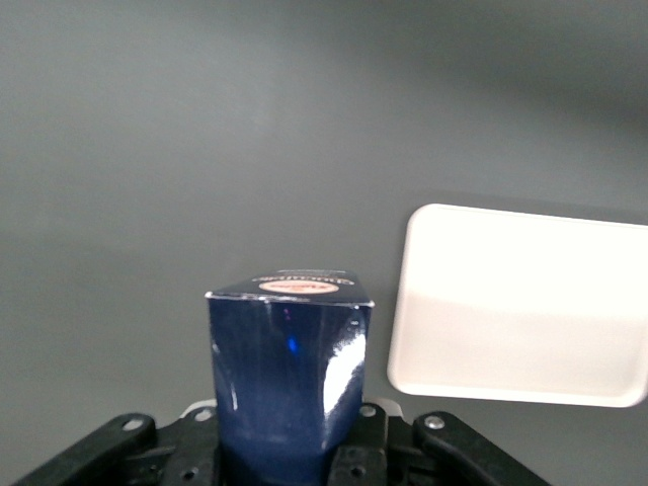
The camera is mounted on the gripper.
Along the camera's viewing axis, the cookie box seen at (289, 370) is 92 mm out.
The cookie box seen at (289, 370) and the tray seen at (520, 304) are 511 mm apart.
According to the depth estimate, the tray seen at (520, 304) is 524 mm from the camera.
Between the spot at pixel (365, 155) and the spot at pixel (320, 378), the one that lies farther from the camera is the spot at pixel (365, 155).
